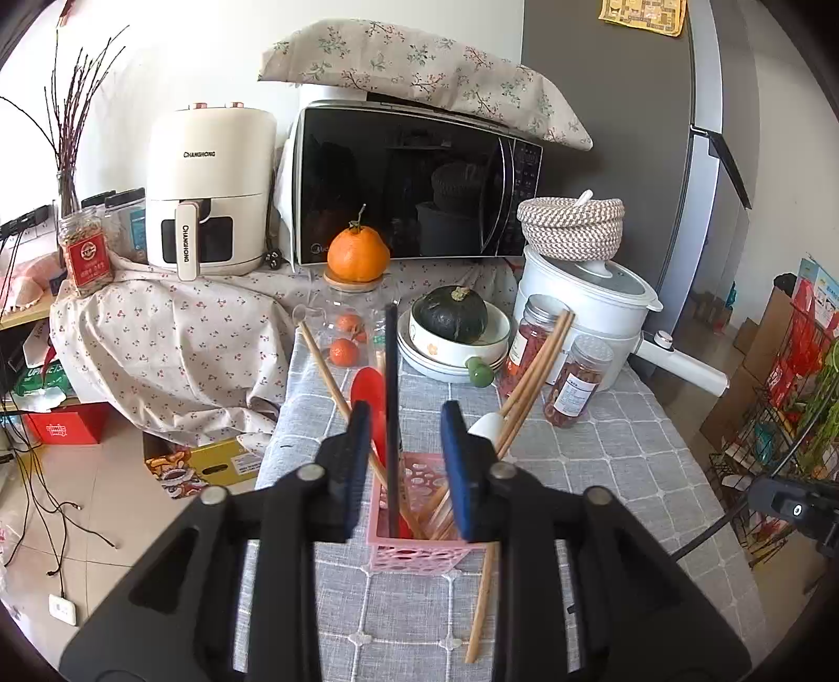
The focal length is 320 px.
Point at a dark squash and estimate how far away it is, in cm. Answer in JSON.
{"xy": [452, 313], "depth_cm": 43.3}
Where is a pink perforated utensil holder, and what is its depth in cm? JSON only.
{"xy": [426, 557], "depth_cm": 19.2}
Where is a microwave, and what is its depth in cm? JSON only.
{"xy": [441, 183], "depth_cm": 49.1}
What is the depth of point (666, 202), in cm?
44.0
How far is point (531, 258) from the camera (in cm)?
43.4
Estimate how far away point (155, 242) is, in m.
0.400
